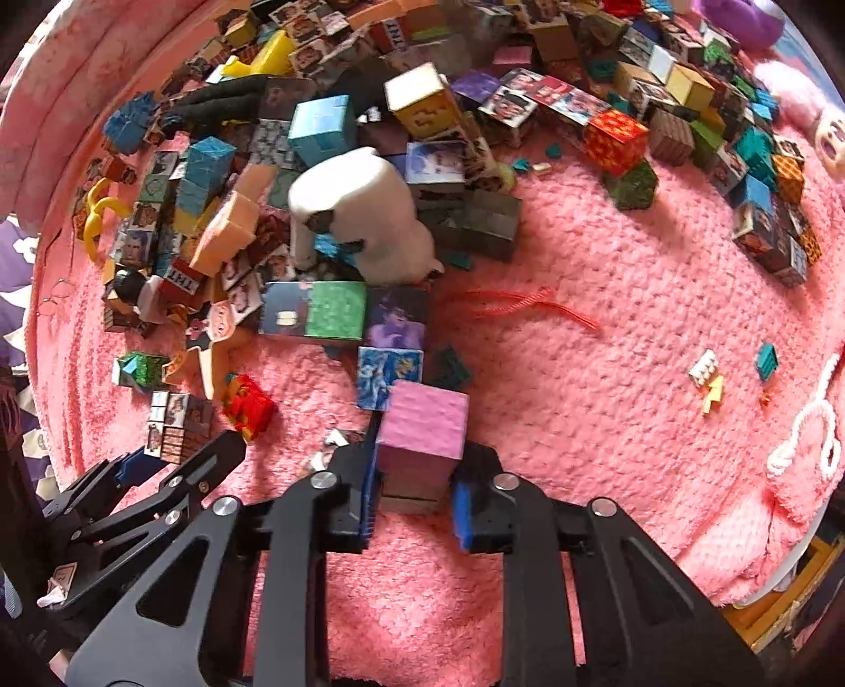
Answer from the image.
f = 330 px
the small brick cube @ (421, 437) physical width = 0.9 in
